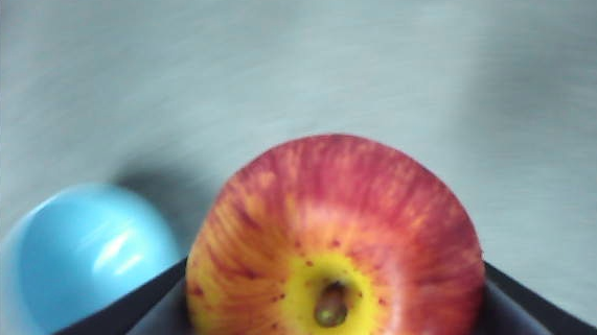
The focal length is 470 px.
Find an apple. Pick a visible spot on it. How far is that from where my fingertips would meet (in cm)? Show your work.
Where the fingertips would meet: at (336, 265), depth ≈ 13.4 cm
Apple: at (334, 276), depth ≈ 9.6 cm
Forward = object depth − fingertip depth = 9.6 − 13.4 = -3.8 cm
Right of the fingertips ≈ 0.0 cm
Down from the fingertips ≈ -0.5 cm
Straight-line distance = √(forward² + right² + down²) = √((-3.8)² + 0.0² + (-0.5)²) = 3.8 cm
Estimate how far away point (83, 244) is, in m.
0.36
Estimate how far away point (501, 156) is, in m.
0.32
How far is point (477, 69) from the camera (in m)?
0.33
